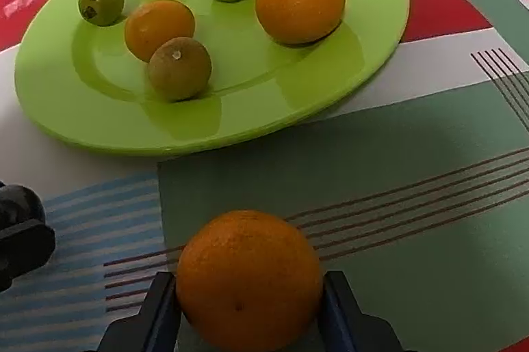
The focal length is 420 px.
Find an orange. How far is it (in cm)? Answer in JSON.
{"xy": [248, 271], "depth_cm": 10.1}
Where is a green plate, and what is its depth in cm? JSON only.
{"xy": [80, 83], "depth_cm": 19.9}
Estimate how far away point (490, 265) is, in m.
0.128
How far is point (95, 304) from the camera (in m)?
0.142
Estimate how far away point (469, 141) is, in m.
0.158
